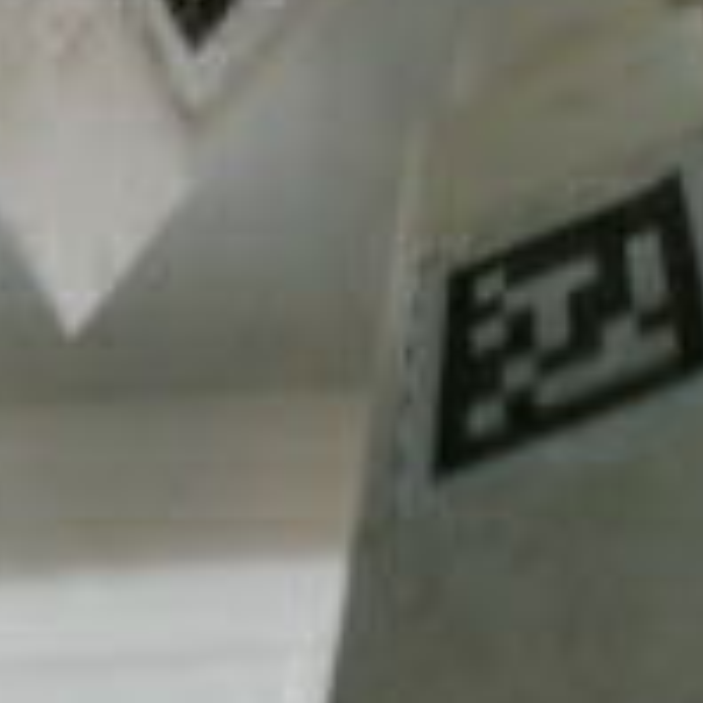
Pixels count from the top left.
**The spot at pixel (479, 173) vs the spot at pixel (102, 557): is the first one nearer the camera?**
yes

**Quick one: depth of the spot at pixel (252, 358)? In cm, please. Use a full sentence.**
The estimated depth of the spot at pixel (252, 358) from the camera is 16.3 centimetres.

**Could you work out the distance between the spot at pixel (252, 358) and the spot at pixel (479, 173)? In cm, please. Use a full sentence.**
Between the spot at pixel (252, 358) and the spot at pixel (479, 173), the distance is 5.9 centimetres.

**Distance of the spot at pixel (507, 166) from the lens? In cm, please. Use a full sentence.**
From the lens, the spot at pixel (507, 166) is about 10.9 centimetres away.

